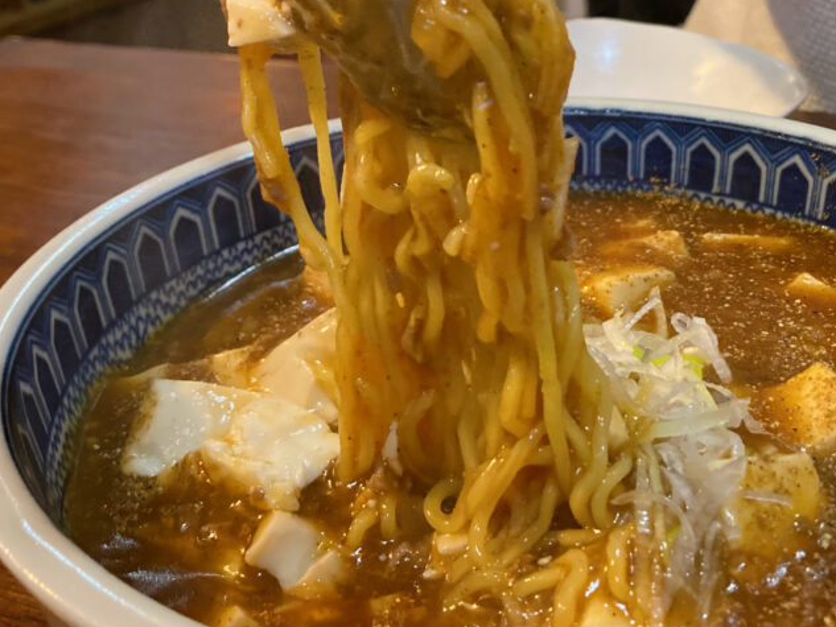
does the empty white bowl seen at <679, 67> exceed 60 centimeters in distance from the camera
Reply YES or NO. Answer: NO.
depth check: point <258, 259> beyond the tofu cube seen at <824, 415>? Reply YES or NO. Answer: YES.
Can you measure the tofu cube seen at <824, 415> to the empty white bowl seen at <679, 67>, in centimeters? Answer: 19
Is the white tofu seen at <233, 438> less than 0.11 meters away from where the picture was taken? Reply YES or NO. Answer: NO.
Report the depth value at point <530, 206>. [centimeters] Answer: 21
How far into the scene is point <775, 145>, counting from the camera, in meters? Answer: 0.30
